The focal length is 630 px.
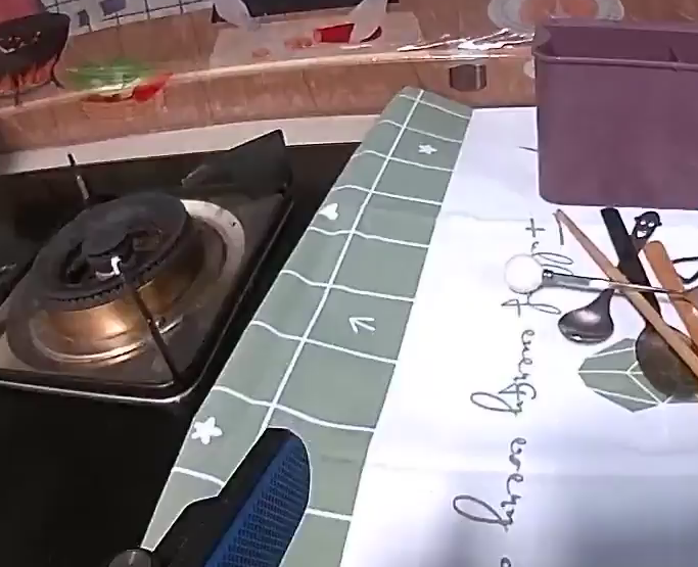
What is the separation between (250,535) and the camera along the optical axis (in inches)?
3.62

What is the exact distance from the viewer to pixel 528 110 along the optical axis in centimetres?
52.7

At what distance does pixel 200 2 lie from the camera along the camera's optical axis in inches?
22.12

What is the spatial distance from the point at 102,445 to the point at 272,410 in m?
0.096

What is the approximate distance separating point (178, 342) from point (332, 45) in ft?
1.113

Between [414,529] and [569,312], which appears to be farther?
[569,312]

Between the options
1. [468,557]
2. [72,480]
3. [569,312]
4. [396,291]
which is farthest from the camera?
[396,291]

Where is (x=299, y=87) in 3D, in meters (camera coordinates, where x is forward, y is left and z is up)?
(0.580, 0.052, 0.184)

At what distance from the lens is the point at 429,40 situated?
0.534 metres

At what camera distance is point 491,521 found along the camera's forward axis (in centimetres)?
23.3

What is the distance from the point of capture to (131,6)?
581mm

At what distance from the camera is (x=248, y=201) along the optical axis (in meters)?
0.445

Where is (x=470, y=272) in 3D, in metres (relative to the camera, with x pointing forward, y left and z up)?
(0.361, -0.071, 0.007)

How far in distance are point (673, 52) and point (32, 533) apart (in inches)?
19.23

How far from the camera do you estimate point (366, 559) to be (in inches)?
9.08

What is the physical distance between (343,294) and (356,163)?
13.8cm

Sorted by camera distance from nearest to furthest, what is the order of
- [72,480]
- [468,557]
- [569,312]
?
[468,557]
[72,480]
[569,312]

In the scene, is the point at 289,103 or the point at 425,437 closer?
the point at 425,437

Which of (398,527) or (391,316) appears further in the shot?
(391,316)

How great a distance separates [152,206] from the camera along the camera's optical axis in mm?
421

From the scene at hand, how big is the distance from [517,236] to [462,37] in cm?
23.8

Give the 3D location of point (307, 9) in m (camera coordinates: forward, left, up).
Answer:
(0.543, 0.049, 0.248)

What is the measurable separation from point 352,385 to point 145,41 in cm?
47.2
